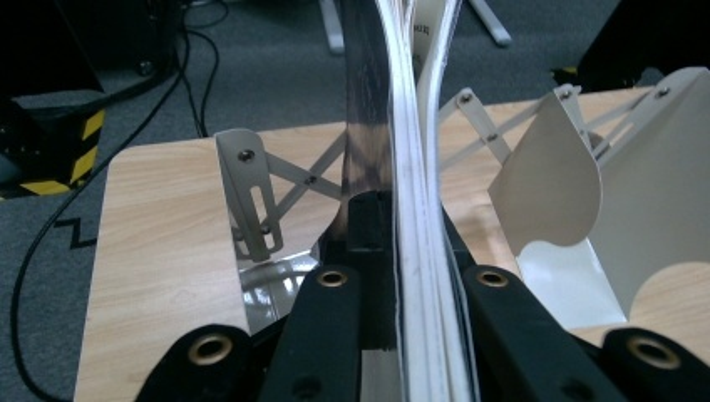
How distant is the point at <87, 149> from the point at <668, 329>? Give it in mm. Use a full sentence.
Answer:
Going straight from the point at <668, 329> to the point at <87, 149> covers 1387 mm.
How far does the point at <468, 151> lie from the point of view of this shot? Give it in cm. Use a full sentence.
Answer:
In this image, the depth of the point at <468, 151> is roughly 31.0 cm.
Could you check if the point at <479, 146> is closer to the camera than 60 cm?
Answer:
Yes
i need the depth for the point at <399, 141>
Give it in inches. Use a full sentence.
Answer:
From the viewpoint of this photo, the point at <399, 141> is 3.2 in away.
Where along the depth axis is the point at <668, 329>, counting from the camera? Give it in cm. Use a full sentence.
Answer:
The estimated depth of the point at <668, 329> from the camera is 32.7 cm.
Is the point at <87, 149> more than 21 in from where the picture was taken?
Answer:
Yes
